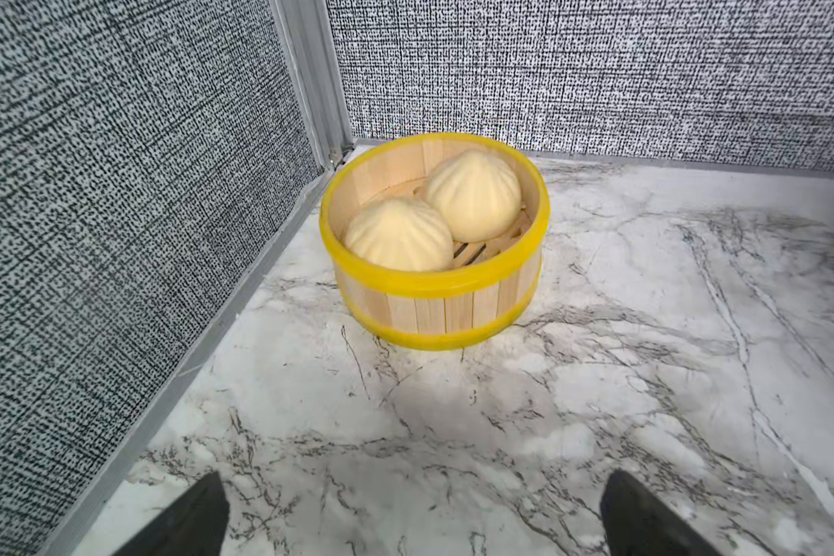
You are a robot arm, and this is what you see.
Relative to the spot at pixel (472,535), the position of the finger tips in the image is higher.
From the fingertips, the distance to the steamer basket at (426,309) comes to 0.138 m.
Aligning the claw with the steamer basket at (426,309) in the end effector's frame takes 0.012 m to the right and 0.033 m down.
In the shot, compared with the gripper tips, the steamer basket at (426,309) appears higher.
